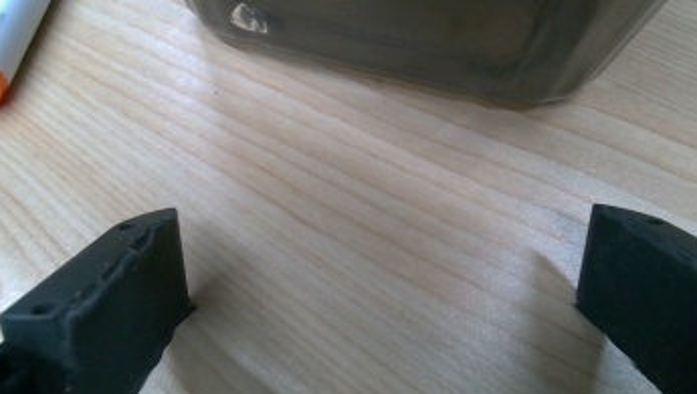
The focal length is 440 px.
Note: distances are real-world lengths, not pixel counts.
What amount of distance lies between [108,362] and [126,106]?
8.4 centimetres

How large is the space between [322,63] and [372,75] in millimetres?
16

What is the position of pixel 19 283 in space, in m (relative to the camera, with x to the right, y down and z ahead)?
(-0.075, 0.020, 0.099)

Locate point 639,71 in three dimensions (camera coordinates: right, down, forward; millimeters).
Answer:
(88, -38, 133)

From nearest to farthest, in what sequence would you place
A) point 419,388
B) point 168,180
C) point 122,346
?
1. point 122,346
2. point 419,388
3. point 168,180

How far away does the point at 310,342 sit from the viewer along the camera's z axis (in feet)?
0.309

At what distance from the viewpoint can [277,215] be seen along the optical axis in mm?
108

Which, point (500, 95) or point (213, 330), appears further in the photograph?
point (500, 95)

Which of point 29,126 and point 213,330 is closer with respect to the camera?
point 213,330

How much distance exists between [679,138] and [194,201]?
132mm

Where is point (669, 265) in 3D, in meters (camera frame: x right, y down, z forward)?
(0.050, 0.011, 0.068)

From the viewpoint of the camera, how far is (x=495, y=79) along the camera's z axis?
4.59 inches

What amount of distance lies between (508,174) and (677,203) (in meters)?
0.043

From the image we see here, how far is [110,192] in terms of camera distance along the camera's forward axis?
0.110 metres

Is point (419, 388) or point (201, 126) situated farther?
point (201, 126)

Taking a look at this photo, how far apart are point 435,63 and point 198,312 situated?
8.6 cm

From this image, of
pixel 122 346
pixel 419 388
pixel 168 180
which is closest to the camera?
pixel 122 346

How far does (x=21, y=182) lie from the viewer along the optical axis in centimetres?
11.1

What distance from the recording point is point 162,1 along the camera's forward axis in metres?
0.143

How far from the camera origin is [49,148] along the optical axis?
0.379ft

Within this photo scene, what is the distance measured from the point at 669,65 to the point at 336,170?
10.8cm

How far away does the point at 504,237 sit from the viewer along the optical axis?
0.106 meters

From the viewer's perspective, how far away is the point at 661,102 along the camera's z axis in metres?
0.127
